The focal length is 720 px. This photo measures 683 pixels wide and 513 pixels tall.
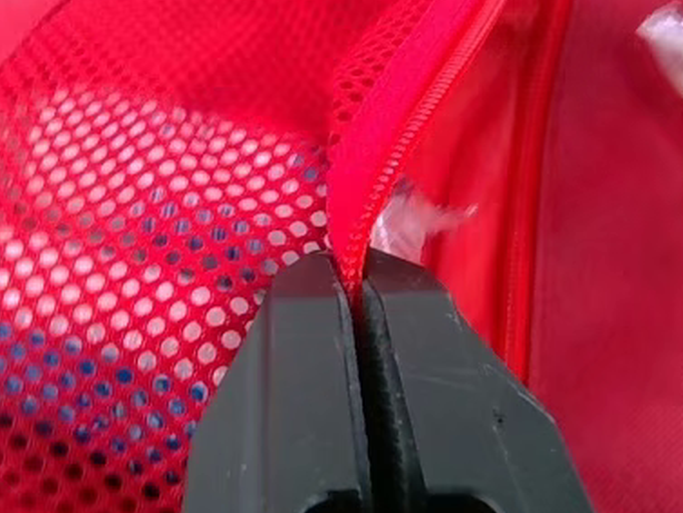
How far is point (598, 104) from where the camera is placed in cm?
16.0

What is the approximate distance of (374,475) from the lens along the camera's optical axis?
6.8 cm

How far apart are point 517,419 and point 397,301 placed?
0.66 inches

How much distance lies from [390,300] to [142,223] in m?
0.053

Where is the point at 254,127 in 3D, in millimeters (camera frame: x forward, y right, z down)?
(125, -16, -23)

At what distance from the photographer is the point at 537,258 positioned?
0.140 meters

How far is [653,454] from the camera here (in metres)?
0.124

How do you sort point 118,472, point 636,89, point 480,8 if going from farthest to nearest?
point 636,89 → point 480,8 → point 118,472

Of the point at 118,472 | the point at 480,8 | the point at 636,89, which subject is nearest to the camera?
the point at 118,472

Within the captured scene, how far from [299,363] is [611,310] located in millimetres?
84

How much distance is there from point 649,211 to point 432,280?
80 mm

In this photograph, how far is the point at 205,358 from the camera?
10.0 centimetres

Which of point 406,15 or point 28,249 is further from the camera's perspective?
point 406,15

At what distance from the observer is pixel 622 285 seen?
13.5 cm

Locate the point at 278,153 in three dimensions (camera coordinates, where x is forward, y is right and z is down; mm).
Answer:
(119, -11, -17)

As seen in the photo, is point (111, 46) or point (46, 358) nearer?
point (46, 358)

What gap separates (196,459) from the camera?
62mm

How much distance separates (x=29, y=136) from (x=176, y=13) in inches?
1.76

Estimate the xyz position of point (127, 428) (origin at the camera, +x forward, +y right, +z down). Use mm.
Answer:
(97, -29, 23)

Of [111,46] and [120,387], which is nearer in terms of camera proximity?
[120,387]

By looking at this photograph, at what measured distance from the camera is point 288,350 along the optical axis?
2.72 inches

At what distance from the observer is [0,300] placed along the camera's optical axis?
0.105 meters

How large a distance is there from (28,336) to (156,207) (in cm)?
2.8
